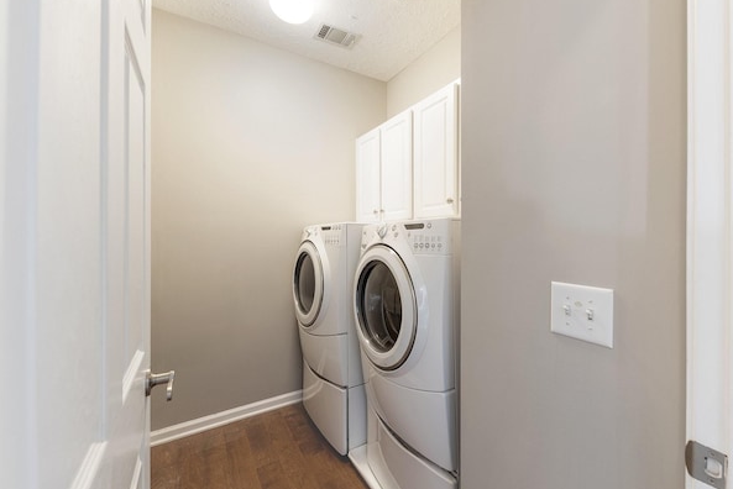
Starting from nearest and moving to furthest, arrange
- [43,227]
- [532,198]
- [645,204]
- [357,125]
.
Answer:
[43,227]
[645,204]
[532,198]
[357,125]

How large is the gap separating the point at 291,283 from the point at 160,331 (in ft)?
2.81

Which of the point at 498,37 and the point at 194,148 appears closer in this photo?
the point at 498,37

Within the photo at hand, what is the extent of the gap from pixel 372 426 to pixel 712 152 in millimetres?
1665

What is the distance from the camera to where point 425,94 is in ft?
7.60

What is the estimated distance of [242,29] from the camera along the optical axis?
6.76ft

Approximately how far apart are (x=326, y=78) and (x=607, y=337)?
2509 millimetres

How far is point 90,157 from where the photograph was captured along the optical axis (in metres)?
0.39

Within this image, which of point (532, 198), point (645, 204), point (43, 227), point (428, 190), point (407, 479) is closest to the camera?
point (43, 227)

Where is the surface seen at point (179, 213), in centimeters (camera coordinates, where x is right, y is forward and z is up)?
(-118, 195, 20)

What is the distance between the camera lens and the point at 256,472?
163 cm

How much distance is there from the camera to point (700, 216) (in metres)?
0.49

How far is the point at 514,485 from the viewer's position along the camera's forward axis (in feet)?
2.71

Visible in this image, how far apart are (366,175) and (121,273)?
2007 millimetres

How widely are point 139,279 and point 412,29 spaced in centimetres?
218

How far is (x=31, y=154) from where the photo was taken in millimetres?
258

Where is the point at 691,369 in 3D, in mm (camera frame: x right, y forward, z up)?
(538, 498, -208)

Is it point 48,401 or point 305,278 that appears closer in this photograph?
point 48,401

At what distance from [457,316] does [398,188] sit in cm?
111

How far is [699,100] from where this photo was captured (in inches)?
19.4

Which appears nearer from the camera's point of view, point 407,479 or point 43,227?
point 43,227

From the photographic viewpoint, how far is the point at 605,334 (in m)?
0.64

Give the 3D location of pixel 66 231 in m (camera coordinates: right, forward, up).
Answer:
(-0.32, 0.32, 0.01)
